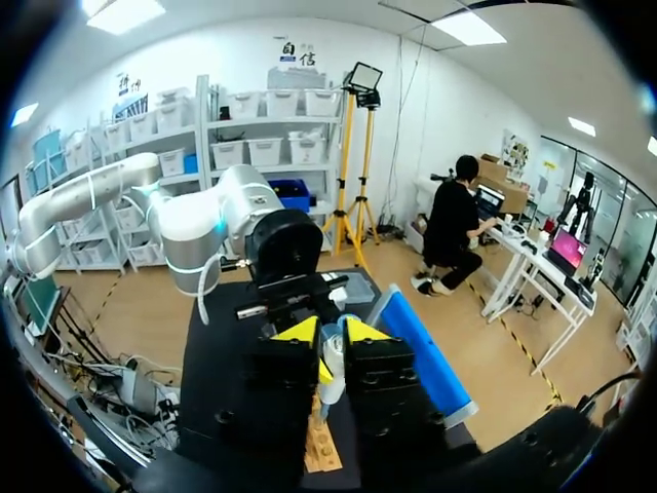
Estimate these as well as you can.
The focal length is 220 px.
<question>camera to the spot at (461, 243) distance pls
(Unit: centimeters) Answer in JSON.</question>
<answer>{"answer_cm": 156.4}</answer>
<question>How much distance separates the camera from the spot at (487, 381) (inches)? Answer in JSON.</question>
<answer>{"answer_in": 39.5}</answer>
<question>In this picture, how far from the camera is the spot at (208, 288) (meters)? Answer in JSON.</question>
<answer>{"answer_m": 0.336}</answer>
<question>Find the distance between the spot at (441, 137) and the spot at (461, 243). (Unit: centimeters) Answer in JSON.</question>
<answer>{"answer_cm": 176.2}</answer>
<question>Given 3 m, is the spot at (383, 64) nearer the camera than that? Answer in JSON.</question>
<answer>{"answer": true}</answer>
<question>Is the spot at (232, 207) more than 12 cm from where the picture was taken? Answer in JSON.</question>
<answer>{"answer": true}</answer>
